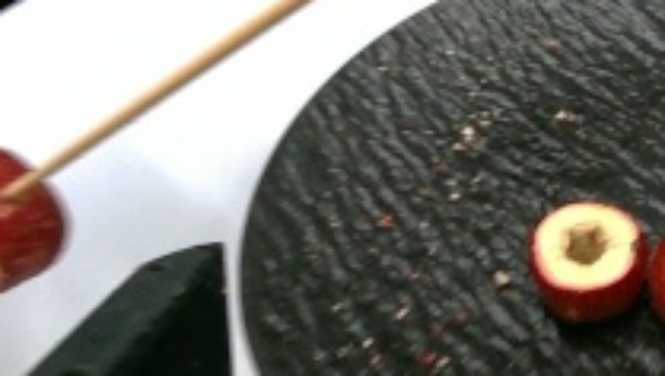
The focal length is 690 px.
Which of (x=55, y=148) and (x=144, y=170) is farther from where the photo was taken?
(x=55, y=148)

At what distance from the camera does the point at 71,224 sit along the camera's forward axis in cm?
29.7

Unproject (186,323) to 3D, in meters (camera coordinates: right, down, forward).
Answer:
(-0.016, 0.015, 0.080)

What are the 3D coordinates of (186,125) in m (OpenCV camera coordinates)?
(-0.062, -0.027, 0.314)

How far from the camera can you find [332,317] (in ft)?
0.622

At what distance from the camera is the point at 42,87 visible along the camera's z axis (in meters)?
0.390

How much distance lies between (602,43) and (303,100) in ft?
0.405

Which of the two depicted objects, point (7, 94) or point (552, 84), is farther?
point (7, 94)

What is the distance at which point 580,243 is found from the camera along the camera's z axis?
16.6cm

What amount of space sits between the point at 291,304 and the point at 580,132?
0.334 ft

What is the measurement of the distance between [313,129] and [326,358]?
8.8 cm

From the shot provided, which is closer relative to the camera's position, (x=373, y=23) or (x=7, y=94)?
(x=373, y=23)

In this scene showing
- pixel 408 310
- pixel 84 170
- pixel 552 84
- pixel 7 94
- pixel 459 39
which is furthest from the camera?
pixel 7 94

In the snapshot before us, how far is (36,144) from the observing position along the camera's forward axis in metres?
0.351

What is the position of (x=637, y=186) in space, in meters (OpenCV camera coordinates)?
(0.086, -0.001, 0.186)

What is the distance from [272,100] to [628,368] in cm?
19.3

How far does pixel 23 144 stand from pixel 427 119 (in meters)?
0.217

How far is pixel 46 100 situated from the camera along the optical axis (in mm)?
379

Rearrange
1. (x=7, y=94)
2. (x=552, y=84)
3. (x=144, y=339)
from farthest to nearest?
(x=7, y=94), (x=552, y=84), (x=144, y=339)

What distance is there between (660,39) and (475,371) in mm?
127

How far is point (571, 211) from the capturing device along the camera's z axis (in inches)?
6.65

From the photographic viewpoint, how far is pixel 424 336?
17.8 centimetres

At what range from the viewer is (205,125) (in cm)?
30.8
